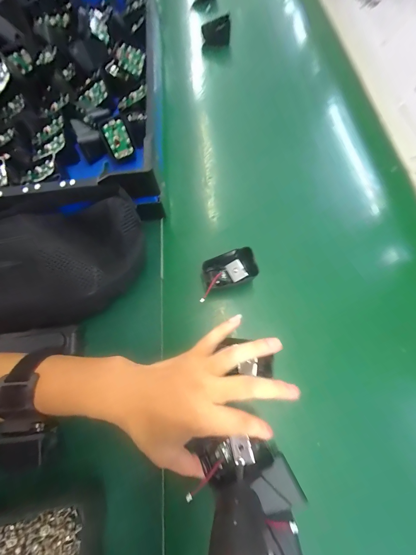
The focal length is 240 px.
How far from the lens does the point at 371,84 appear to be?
0.68 meters

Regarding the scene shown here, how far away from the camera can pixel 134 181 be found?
0.956 feet

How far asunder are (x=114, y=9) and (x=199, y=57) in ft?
2.45

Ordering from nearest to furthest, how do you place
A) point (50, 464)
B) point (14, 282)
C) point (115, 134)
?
point (50, 464) < point (14, 282) < point (115, 134)

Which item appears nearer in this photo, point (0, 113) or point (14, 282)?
point (14, 282)

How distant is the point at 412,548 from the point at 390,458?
0.579ft

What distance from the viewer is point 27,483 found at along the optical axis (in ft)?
0.82

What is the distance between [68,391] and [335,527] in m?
0.86

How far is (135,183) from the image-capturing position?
29.5cm

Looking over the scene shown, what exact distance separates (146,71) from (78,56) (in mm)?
146

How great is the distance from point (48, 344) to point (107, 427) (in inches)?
4.40

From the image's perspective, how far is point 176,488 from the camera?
0.26 metres

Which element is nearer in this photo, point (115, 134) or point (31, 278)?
point (31, 278)

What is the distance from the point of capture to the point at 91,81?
427mm

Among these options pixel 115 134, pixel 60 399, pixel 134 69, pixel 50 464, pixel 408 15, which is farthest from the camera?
pixel 408 15

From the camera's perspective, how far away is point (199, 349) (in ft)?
0.82

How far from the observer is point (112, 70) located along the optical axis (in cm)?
42.9

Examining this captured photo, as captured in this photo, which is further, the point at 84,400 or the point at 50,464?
the point at 50,464

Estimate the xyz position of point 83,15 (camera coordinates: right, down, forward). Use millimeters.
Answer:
(-235, -492, 455)

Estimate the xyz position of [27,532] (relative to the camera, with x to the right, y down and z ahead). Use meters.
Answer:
(-0.169, 0.239, 0.227)

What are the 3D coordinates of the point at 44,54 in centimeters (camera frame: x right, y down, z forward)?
(-29.0, -39.4, 43.0)

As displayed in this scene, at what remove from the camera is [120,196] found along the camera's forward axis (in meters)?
0.28

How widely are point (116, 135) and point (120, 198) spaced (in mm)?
169
